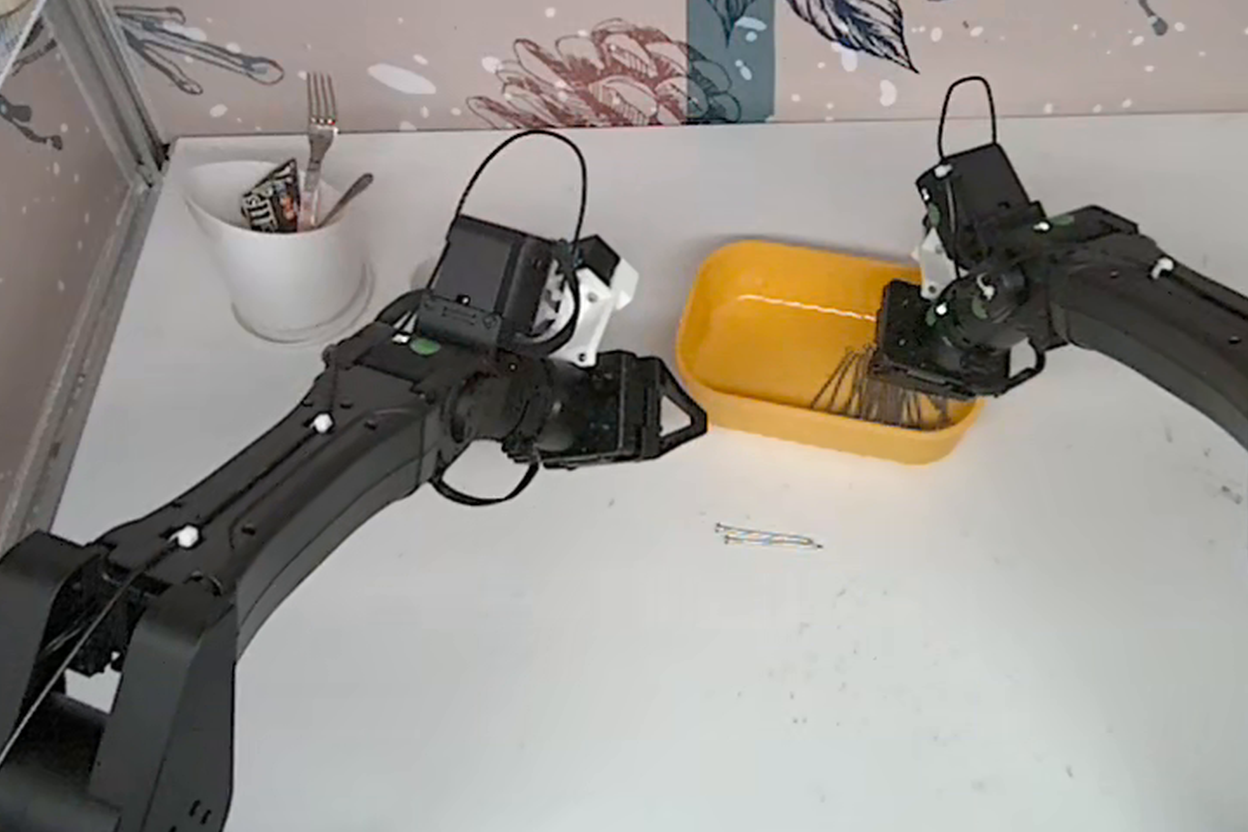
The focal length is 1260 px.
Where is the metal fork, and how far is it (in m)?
(316, 92), 1.073 m
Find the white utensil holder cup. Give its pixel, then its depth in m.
(287, 280), 1.019 m
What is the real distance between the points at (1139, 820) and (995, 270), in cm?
40.1
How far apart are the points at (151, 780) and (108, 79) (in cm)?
88.3
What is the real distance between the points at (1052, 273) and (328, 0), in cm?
73.5
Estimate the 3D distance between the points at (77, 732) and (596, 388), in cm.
37.3
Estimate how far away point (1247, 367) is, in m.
0.590
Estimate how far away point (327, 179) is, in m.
1.075
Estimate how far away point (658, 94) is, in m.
1.250
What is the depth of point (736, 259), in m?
1.074
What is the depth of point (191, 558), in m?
0.491
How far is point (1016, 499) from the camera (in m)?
0.997
